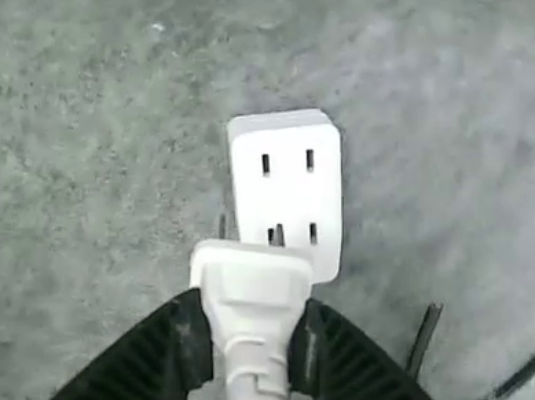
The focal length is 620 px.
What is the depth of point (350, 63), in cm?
18.0
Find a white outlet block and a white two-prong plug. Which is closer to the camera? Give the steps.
White outlet block: at (284, 178), depth ~ 16.8 cm
White two-prong plug: at (249, 296), depth ~ 13.1 cm
Depths: 13.1 < 16.8
Closer: white two-prong plug
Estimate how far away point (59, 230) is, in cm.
18.5
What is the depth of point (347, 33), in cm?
17.7
